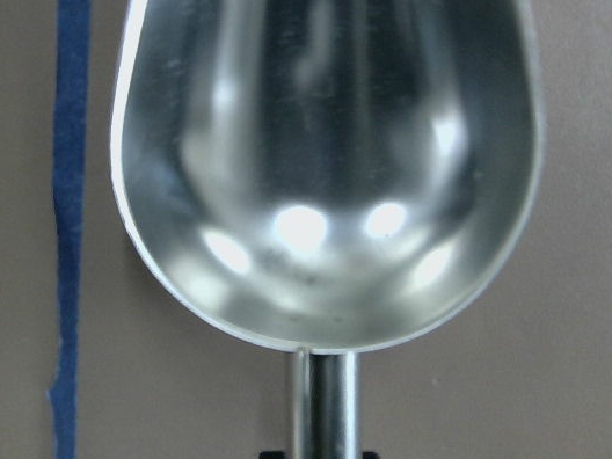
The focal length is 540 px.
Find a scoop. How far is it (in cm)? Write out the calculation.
Location: (325, 137)
Endpoints: (116, 195), (532, 195)
Size in pixels = 532 - 116 = 416 px
True size ≈ 11.3 cm
Depth = focal length * true size / size in pixels = 540 * 11.3 / 416 = 14.7 cm
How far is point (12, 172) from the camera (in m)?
0.17
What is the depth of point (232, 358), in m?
0.18
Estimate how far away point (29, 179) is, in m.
0.17
